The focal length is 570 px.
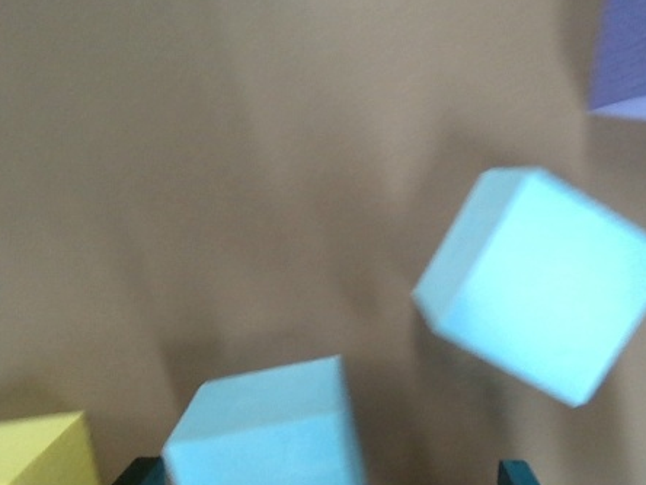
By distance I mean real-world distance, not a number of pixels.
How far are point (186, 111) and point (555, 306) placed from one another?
0.524 ft

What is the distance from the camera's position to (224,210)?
0.239m

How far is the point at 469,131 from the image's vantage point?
233mm

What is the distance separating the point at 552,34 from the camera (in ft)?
0.749

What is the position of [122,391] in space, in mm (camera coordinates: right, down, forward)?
(-87, 65, 250)

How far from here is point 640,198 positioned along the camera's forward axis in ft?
0.772

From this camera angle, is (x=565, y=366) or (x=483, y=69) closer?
(x=565, y=366)

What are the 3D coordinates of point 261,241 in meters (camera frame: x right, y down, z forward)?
(-0.026, 0.000, 0.240)

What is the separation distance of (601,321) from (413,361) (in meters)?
0.087

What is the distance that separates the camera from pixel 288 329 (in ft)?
0.804

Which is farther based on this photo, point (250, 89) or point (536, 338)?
point (250, 89)

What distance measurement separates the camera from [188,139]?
23.6cm

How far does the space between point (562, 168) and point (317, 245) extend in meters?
0.109

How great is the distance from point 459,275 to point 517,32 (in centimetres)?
10.8

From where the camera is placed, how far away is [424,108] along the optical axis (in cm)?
23.3

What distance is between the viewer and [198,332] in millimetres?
246

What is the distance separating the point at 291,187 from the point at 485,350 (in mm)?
104

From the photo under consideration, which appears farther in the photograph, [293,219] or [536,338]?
[293,219]

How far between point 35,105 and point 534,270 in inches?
7.92

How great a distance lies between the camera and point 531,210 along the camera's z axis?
0.179m

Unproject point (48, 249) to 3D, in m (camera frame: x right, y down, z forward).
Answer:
(-0.113, 0.003, 0.243)
